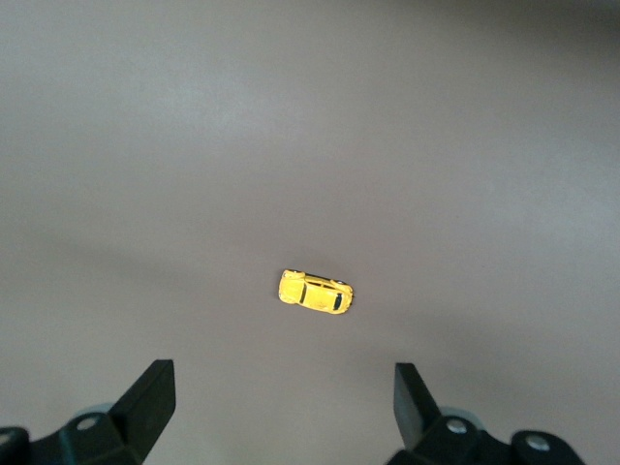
What's the distance to the point at (494, 263) from the camera position? Answer in m.
0.536 metres.
How far from the camera would you say the point at (568, 280) is? Answer in m.
0.530 metres.
I'd like the distance from the camera to the point at (444, 103). Answer in m.
0.516 metres.
Does the point at (452, 71) fall at a range of less than 1 metre from the camera? Yes or no?
Yes.
Range to the point at (111, 21)? Answer in m.
0.537 metres.
From this vantage point, how far off is the point at (363, 144)? Answer in m.
0.531 metres.
Say the depth of the point at (442, 139). Answer in m.
0.522 metres.
Estimate the true distance between the point at (111, 21) and the point at (452, 71). Answer in m.
0.491 metres.
